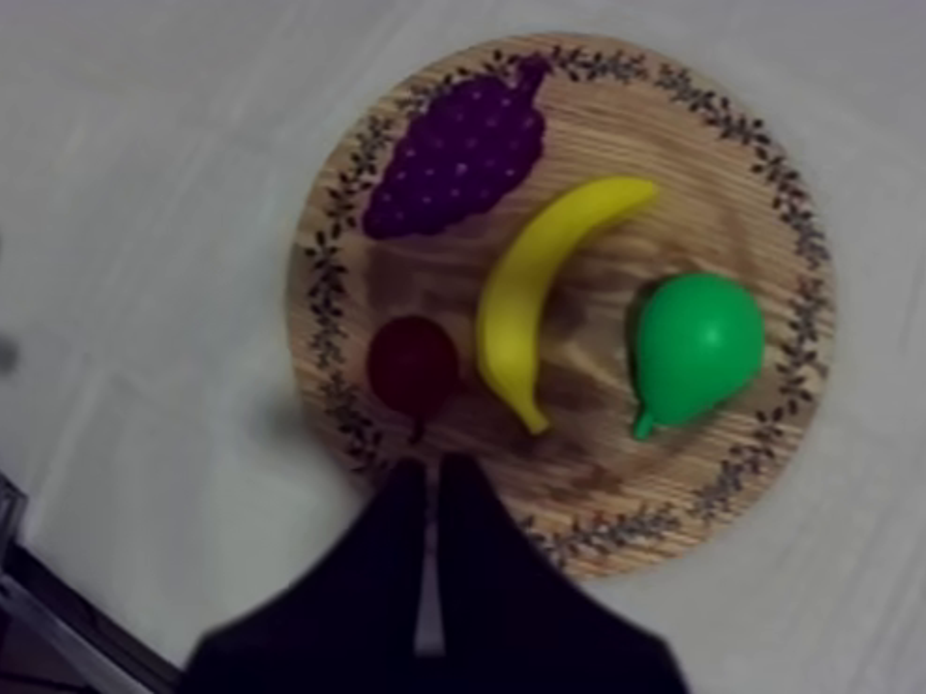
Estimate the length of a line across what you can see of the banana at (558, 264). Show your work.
True size ≈ 12.4 cm
Endpoints: (497, 396), (598, 179)
Apparent size = sqrt((598 - 497)^2 + (396 - 179)^2) = 239 px
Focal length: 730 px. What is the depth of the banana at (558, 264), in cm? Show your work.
Distance = focal length * true size / apparent size = 730 * 12.4 / 239 = 37.9 cm
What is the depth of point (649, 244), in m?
0.392
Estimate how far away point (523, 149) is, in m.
0.369
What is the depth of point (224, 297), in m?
0.414
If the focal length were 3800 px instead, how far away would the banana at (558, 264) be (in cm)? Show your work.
Distance = focal length * true size / apparent size = 3800 * 12.4 / 239 = 197.2 cm
